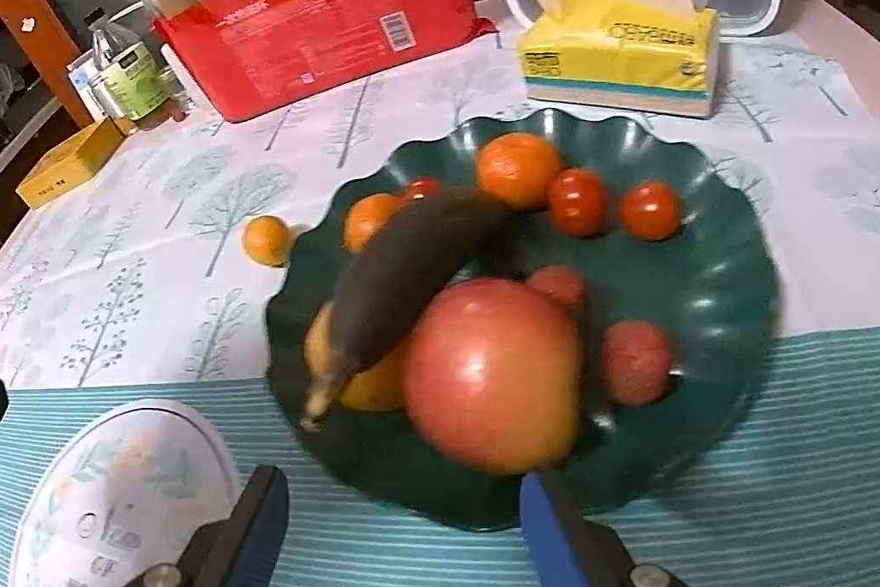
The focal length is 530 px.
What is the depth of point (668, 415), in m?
0.17
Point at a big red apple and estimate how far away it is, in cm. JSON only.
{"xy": [493, 376], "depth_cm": 15.4}
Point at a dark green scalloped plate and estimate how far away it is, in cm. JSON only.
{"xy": [711, 282], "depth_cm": 20.0}
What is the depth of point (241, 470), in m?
0.24
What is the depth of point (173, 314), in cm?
33.9
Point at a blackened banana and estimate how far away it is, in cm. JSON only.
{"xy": [411, 273], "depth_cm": 17.4}
